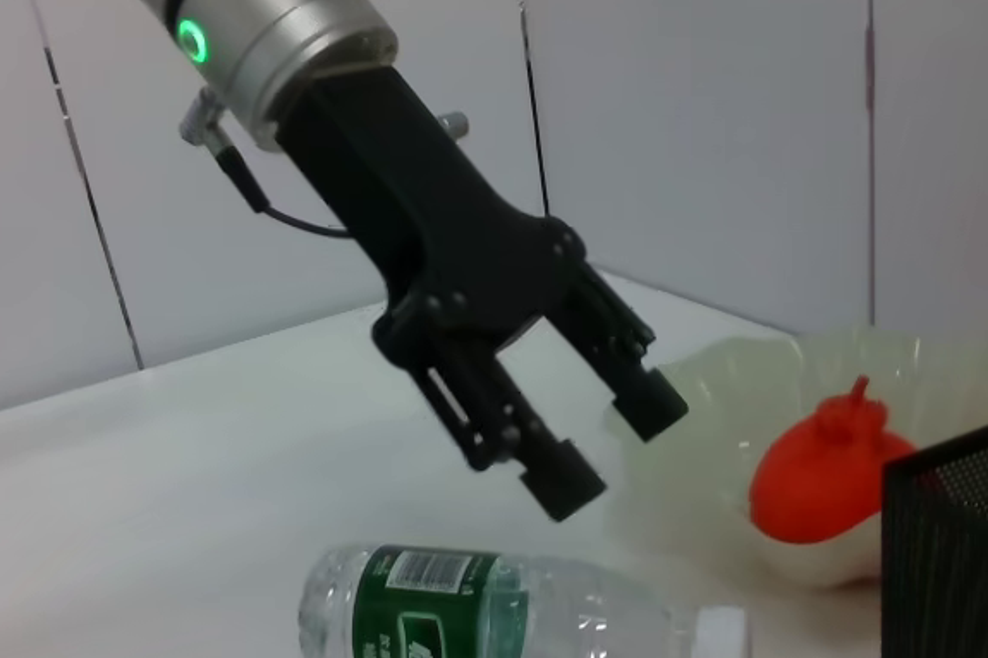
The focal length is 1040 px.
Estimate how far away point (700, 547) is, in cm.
51.4
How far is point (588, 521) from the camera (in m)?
0.552
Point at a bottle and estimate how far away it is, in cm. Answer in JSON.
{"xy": [490, 631], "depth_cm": 40.1}
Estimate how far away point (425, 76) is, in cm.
92.5
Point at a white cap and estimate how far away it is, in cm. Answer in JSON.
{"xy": [719, 655], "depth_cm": 38.1}
